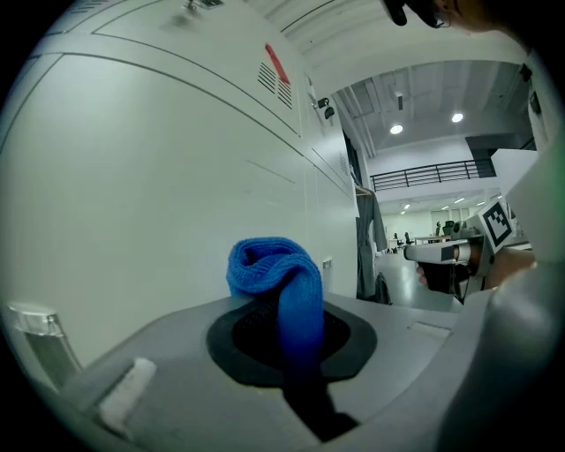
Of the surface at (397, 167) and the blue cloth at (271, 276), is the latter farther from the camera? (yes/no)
No.

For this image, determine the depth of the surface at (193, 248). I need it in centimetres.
Maybe 6.7 centimetres.

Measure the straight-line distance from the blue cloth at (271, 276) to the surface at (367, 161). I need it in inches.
Just about 283.7 inches.

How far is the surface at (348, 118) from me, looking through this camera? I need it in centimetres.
I'd estimate 349.2 centimetres.

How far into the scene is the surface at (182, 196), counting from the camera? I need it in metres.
Maybe 0.063 metres.

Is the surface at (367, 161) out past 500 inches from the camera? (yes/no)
No.

